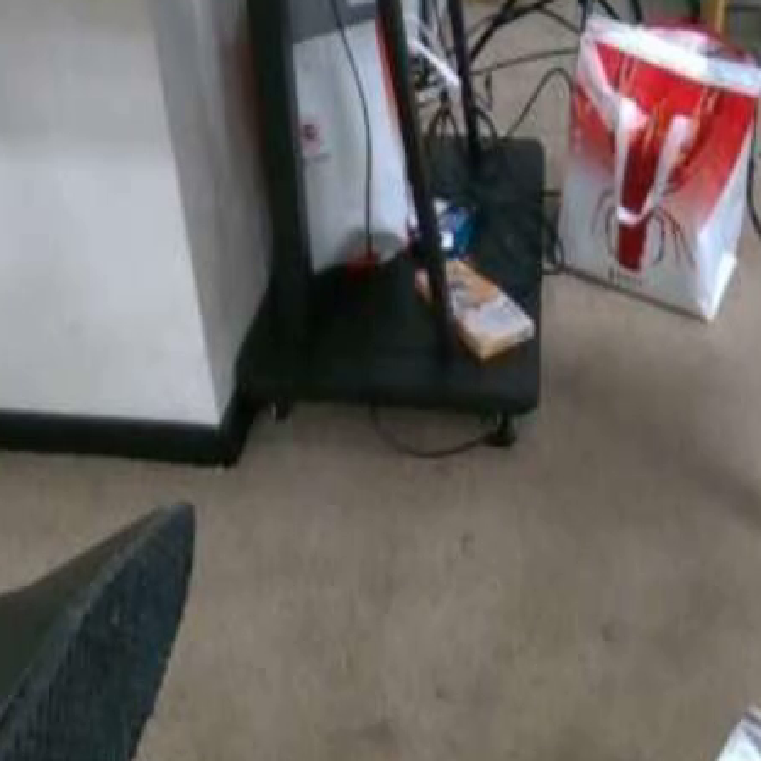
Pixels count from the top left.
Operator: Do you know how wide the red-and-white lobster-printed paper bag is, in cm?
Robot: 29
